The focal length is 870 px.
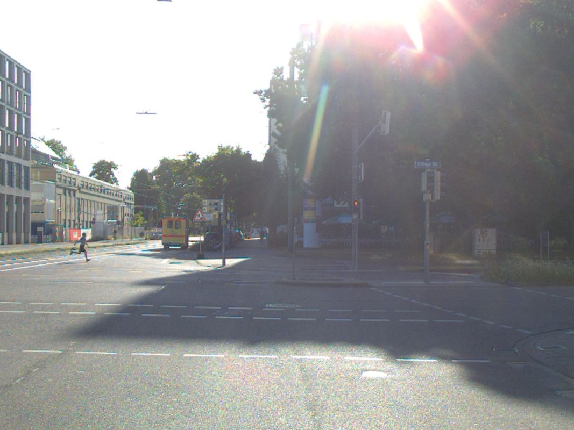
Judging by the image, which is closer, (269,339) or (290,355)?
(290,355)

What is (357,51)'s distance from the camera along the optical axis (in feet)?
164

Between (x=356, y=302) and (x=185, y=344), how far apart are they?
802cm

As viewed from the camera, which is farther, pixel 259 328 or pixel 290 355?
pixel 259 328

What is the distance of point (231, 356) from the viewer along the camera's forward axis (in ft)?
36.9

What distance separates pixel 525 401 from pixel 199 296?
12.5 m

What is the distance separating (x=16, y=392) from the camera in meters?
8.43

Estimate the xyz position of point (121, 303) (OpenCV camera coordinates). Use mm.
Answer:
(-3487, 1795, 18318)

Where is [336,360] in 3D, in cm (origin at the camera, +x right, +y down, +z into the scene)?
(63, 177, 1100)

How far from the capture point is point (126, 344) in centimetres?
1200

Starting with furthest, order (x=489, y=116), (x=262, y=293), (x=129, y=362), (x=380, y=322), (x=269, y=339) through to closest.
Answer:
(x=489, y=116)
(x=262, y=293)
(x=380, y=322)
(x=269, y=339)
(x=129, y=362)

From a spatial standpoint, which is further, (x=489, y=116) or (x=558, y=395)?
(x=489, y=116)

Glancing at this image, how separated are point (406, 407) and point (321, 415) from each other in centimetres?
86

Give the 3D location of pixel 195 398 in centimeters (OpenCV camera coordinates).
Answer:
(-88, 167, 827)

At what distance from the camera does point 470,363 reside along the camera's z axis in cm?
1105

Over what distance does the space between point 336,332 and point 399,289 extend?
359 inches

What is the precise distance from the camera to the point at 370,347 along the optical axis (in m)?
12.4

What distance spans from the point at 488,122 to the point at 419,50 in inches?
256

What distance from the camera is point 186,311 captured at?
678 inches

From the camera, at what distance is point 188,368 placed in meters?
10.2

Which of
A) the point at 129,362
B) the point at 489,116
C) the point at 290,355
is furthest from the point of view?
the point at 489,116

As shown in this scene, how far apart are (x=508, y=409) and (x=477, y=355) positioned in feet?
12.0

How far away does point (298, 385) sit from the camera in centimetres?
912
